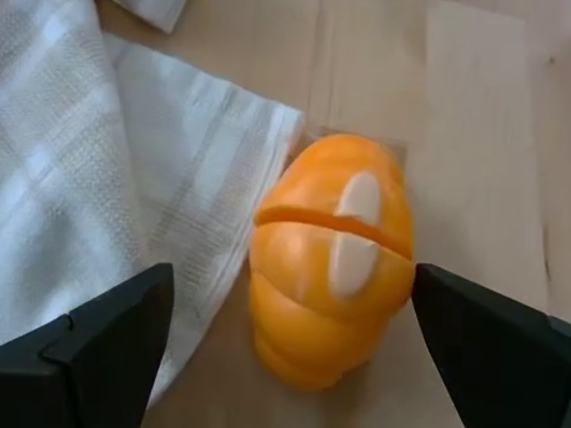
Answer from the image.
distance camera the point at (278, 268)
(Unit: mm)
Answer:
Approximately 97 millimeters
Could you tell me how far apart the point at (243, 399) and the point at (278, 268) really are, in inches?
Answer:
Approximately 1.6 inches
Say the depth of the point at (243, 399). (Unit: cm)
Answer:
Approximately 11.1 centimeters
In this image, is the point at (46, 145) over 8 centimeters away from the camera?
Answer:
Yep
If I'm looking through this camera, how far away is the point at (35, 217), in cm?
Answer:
Approximately 10.5 centimeters
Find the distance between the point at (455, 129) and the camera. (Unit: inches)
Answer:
Approximately 6.0 inches
